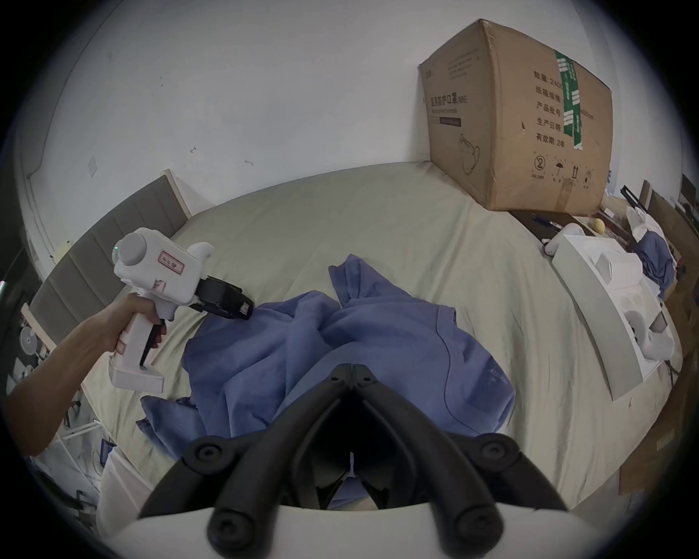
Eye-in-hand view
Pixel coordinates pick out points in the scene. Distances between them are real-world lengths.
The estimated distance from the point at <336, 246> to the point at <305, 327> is 226 mm.
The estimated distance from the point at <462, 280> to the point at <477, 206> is 303 mm.
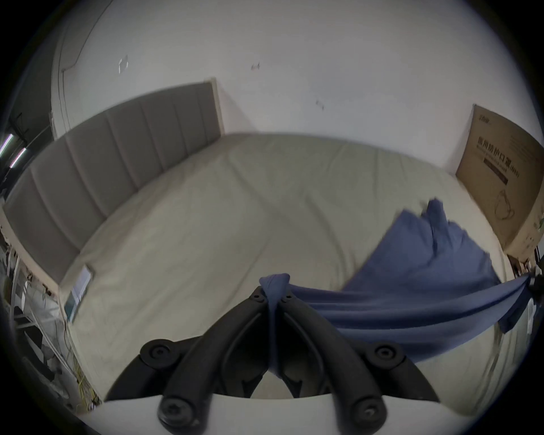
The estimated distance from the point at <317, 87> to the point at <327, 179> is 581 mm.
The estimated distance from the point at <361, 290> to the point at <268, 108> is 926 mm.
